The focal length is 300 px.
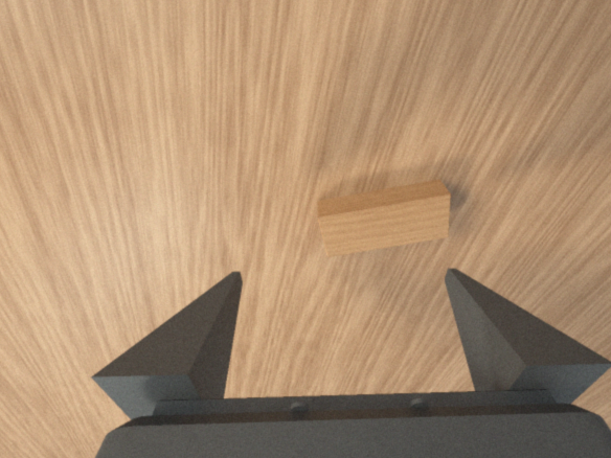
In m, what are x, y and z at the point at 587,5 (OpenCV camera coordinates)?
(0.110, -0.087, 0.108)

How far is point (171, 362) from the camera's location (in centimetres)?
9.2

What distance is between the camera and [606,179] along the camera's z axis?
0.149m

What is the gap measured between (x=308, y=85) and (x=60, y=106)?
0.353ft

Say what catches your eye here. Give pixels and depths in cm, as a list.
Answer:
- block [385,218]: 14.9 cm

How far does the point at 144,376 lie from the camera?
0.088 metres

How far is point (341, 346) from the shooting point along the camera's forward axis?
24.3cm

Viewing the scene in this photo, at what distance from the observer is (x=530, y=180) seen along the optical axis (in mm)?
152

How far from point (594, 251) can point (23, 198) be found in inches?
13.02

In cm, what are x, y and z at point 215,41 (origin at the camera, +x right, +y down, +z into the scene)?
(-3.5, -7.4, 12.4)

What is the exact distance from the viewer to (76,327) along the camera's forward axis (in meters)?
0.235

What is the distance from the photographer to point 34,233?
18.5 centimetres

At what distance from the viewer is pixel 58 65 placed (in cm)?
13.3

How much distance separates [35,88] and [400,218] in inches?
6.66
